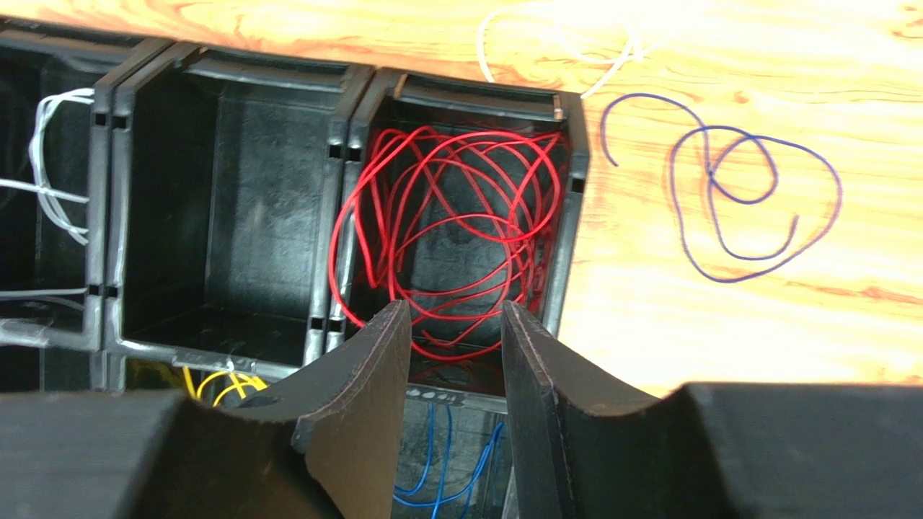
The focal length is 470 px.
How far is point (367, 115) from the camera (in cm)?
23.4
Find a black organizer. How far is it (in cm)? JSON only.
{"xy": [59, 60], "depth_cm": 27.4}
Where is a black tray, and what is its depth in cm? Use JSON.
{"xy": [232, 116], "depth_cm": 30.6}
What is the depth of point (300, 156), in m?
0.31
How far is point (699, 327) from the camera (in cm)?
31.9
